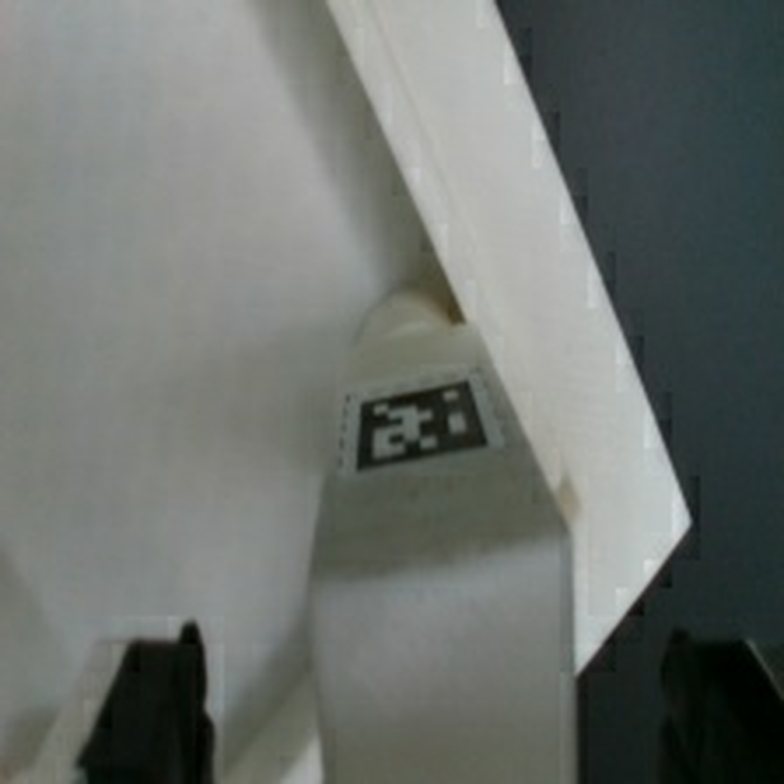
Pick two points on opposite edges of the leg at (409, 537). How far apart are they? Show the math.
Real span ≈ 3.0 cm
Opposite edges: (320, 537), (568, 537)
Span in the image = 568 - 320 = 248 px
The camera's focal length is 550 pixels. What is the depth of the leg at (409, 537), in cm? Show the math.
Depth = focal length · real span / span in the image = 550 · 3.0 / 248 = 6.7 cm
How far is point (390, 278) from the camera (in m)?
0.14
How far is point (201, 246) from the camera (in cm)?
14.0
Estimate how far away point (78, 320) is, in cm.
14.1
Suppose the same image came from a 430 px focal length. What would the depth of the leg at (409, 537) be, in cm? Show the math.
Depth = focal length · real span / span in the image = 430 · 3.0 / 248 = 5.2 cm
